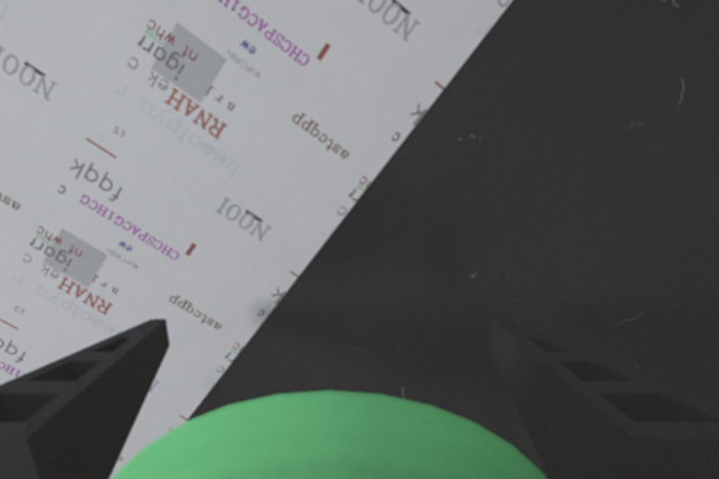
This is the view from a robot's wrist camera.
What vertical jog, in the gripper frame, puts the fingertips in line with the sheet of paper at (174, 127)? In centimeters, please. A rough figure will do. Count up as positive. +5
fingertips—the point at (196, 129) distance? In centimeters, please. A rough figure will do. 7
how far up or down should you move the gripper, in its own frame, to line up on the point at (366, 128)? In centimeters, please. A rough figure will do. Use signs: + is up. +5
